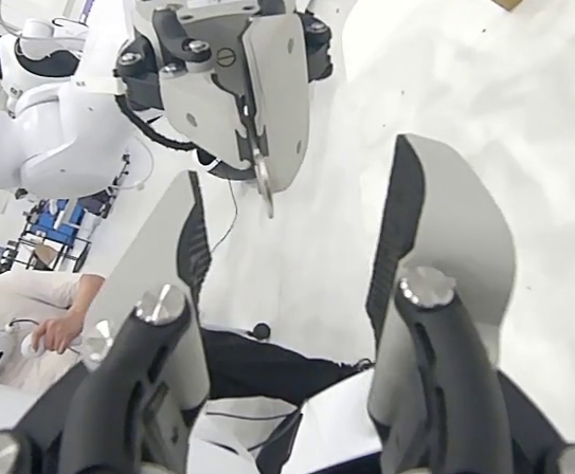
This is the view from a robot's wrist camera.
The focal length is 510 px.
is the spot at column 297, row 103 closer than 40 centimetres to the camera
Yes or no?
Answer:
yes
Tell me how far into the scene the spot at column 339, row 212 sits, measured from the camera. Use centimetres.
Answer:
Depth: 202.3 centimetres.
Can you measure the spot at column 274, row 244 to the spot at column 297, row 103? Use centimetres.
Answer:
Just about 215.1 centimetres.
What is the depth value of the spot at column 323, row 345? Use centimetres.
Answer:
174.1 centimetres.
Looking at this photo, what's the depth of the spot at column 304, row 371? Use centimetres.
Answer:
Looks like 130.8 centimetres.
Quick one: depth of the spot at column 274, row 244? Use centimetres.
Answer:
Around 239.7 centimetres.
